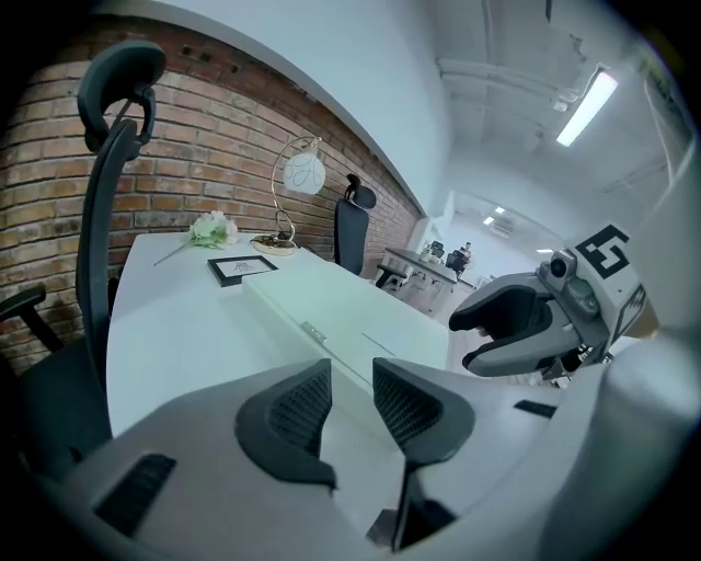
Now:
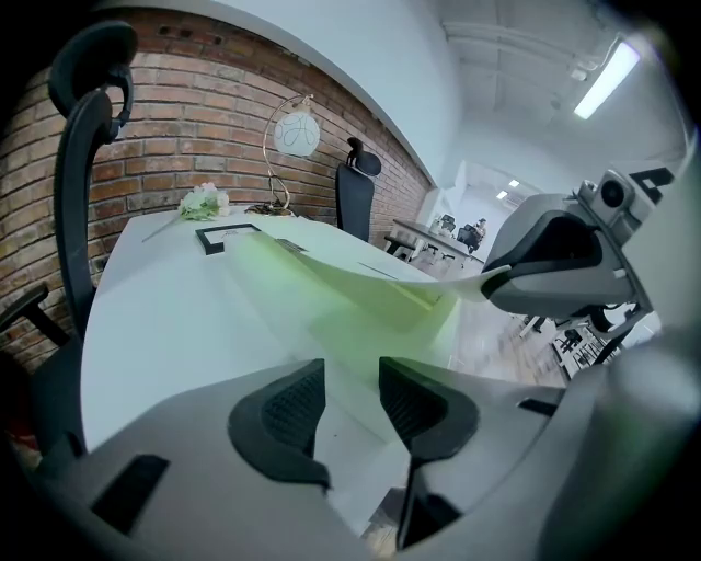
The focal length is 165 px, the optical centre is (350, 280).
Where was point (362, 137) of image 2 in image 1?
[359, 172]
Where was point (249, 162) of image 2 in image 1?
[255, 192]
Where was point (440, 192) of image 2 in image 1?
[430, 220]
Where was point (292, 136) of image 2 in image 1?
[302, 177]
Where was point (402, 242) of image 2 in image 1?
[393, 270]
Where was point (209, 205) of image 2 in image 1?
[218, 233]
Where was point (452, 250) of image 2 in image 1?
[441, 277]
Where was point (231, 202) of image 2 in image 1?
[237, 229]
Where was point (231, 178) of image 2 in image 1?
[238, 205]
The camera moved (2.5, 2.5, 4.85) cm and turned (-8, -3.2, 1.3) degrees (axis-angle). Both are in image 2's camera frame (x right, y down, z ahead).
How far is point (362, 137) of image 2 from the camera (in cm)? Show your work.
Same point in image 1: (359, 172)
Lens distortion: too large to triangulate
Estimated depth: about 87.5 cm
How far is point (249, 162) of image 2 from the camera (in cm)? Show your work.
Same point in image 1: (255, 192)
Lens distortion: too large to triangulate
Estimated depth: about 52.1 cm
